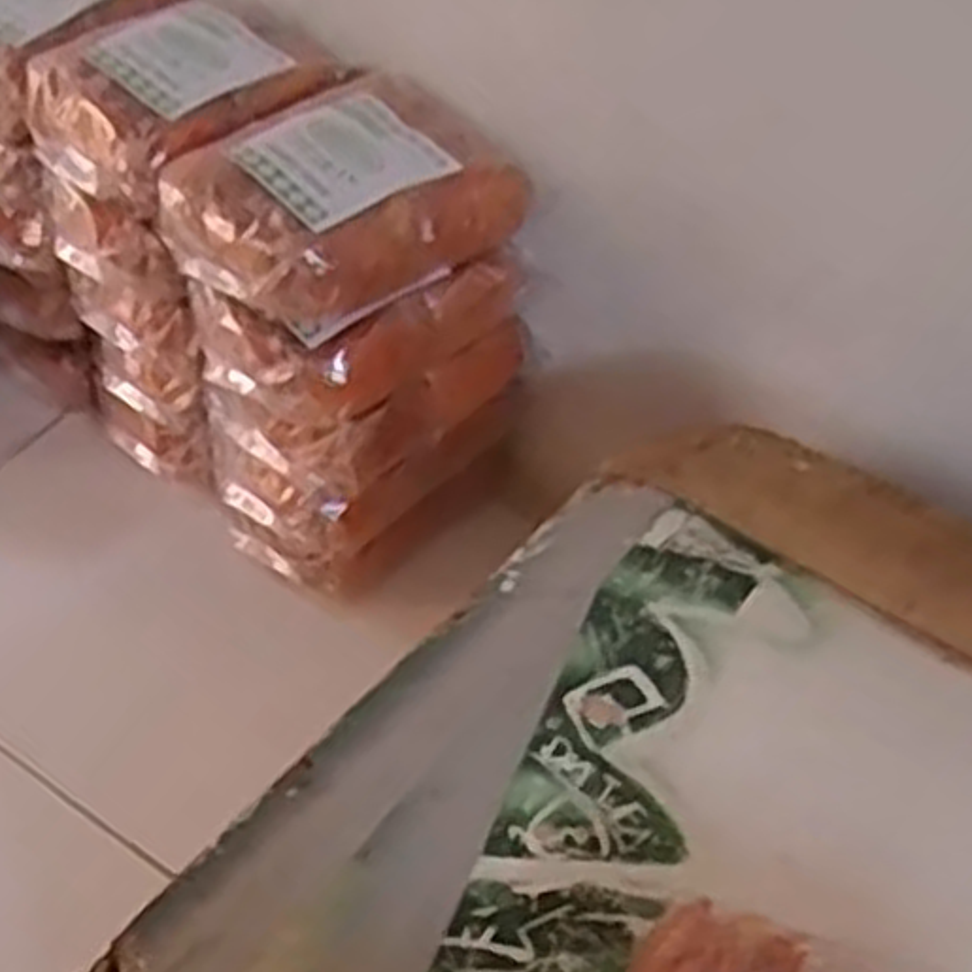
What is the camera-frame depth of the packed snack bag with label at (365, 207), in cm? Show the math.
Opposite edges: (191, 279), (480, 134)
Physical span across the line of sight ≈ 18.4 cm
Span in pixels = √((480 − 191)² + (279 − 134)²) = 323 px
Focal length ≈ 1330 px
Distance from the camera = focal length × physical span ÷ span in pixels = 1330 × 18.4 ÷ 323 = 75.8 cm
